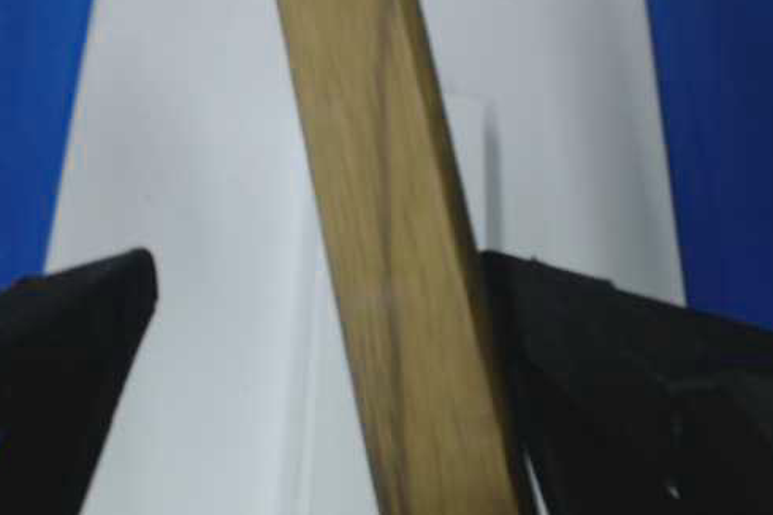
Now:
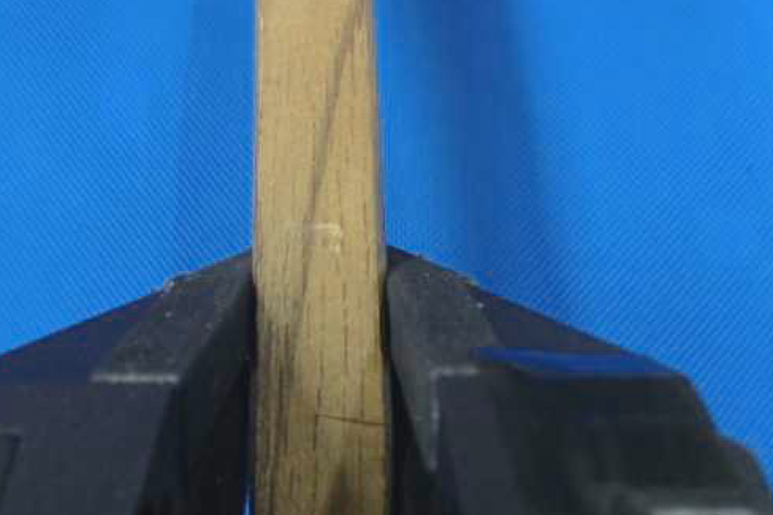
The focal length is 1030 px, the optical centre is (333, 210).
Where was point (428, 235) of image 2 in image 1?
out of view
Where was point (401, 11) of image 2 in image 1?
out of view
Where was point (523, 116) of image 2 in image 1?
out of view
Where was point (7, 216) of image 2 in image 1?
out of view
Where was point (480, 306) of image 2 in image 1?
on the gripper
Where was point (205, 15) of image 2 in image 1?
out of view
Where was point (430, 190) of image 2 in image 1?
out of view
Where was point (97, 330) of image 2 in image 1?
on the gripper
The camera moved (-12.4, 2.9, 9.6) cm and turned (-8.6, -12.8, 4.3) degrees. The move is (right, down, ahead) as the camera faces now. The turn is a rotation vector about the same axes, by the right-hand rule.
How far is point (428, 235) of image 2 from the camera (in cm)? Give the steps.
Same point in image 1: out of view, so can't triangulate
Depth by eye: about 21.5 cm
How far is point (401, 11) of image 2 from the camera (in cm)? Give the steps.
Same point in image 1: out of view, so can't triangulate
Depth by eye: about 23.3 cm
